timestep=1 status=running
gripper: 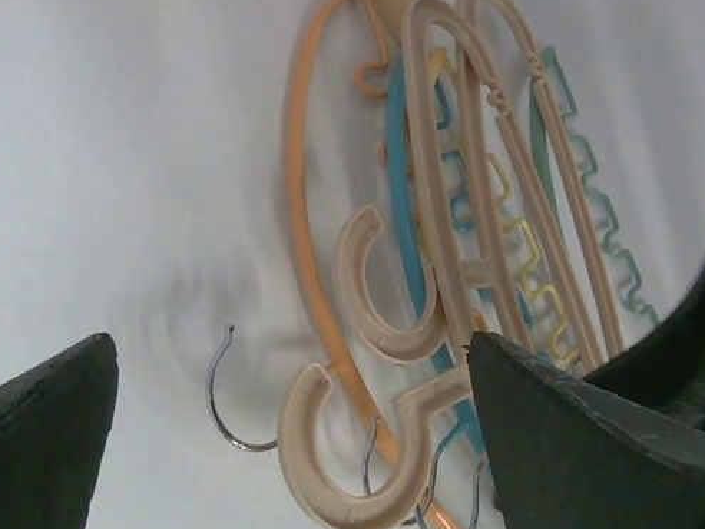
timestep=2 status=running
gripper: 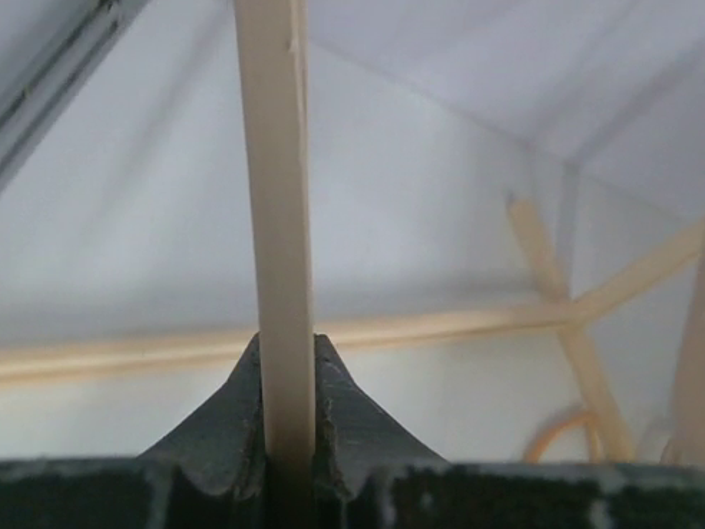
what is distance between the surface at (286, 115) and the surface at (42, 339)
about 0.427 meters
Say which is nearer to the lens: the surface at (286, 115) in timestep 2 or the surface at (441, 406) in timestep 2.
the surface at (286, 115) in timestep 2
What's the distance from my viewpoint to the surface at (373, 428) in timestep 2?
about 0.089 meters
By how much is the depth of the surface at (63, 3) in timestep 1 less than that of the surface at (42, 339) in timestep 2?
0.158 meters
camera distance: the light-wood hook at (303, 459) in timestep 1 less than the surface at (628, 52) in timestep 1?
yes
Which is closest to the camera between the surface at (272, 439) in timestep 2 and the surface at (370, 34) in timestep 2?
the surface at (272, 439) in timestep 2
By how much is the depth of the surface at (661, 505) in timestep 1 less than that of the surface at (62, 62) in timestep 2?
0.513 meters
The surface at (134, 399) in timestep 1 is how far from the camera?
about 0.251 meters
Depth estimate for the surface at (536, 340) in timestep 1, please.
about 0.414 meters
